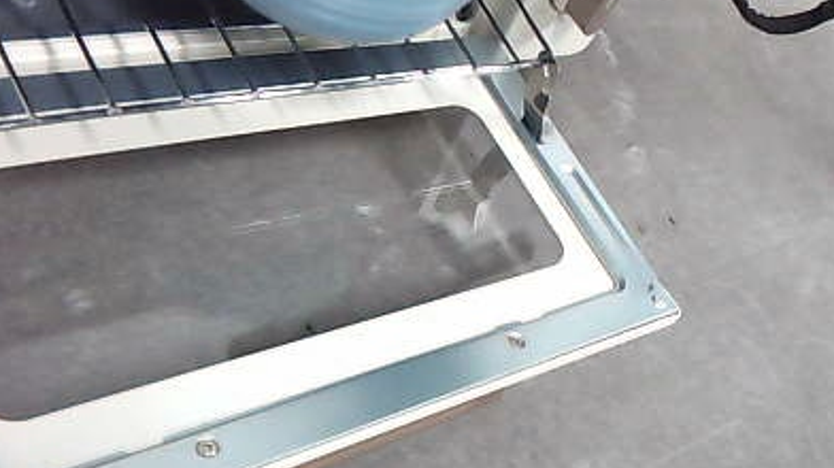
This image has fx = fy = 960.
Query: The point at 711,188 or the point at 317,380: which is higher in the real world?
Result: the point at 317,380
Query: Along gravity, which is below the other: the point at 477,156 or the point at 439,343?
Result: the point at 477,156
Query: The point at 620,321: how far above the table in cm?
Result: around 4.3 centimeters
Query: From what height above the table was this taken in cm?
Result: around 32.5 centimeters
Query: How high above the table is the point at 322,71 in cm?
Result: around 3.9 centimeters
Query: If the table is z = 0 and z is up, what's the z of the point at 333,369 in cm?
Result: around 4.0 centimeters
